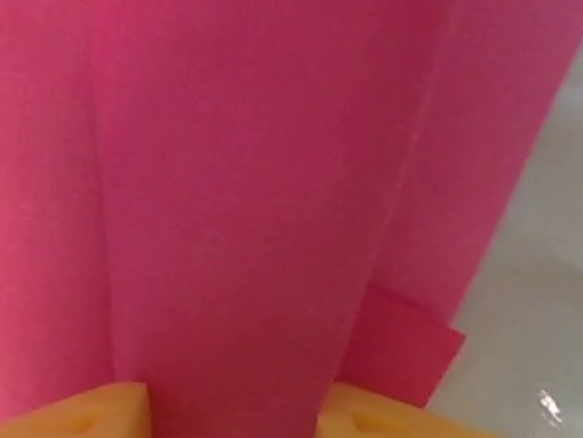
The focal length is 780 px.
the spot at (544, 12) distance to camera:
0.083 meters
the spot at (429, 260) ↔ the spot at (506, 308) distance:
0.012 meters
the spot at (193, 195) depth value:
0.087 meters
